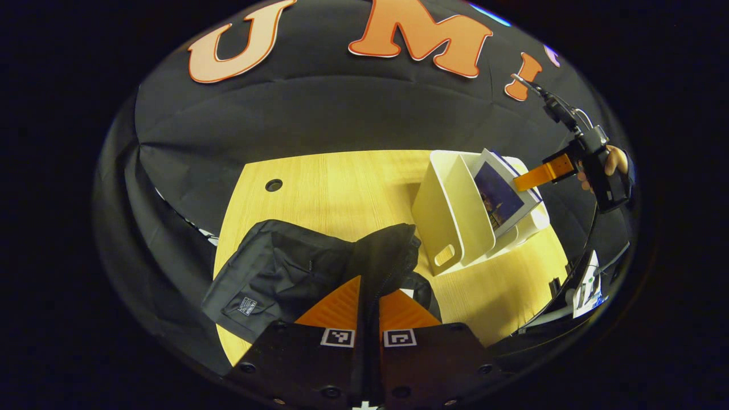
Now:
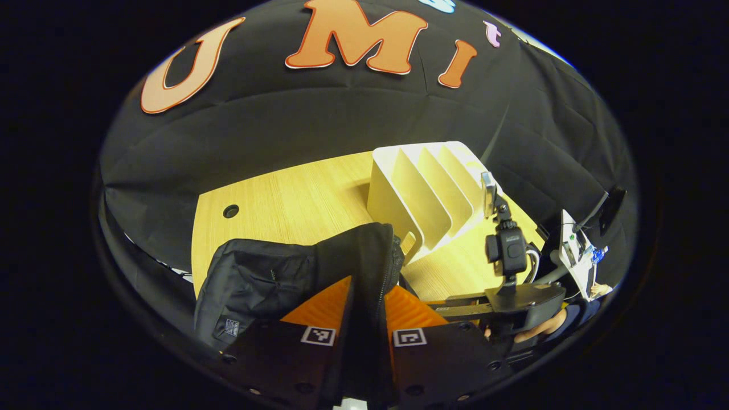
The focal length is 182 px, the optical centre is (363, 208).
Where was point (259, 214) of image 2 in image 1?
[302, 194]
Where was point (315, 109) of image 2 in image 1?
[378, 98]
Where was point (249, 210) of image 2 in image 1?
[292, 188]
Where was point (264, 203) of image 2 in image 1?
[309, 184]
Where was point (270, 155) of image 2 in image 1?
[324, 138]
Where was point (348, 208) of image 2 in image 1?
[392, 204]
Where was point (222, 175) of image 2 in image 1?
[271, 150]
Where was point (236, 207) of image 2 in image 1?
[279, 182]
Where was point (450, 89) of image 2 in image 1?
[515, 101]
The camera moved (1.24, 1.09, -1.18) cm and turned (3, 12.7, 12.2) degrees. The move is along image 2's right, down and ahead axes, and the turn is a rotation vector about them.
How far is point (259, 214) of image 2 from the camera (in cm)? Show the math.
Same point in image 1: (302, 194)
Lens distortion: too large to triangulate
Depth: about 46.3 cm
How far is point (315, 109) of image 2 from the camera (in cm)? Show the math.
Same point in image 1: (378, 98)
Lens distortion: too large to triangulate
Depth: about 44.5 cm
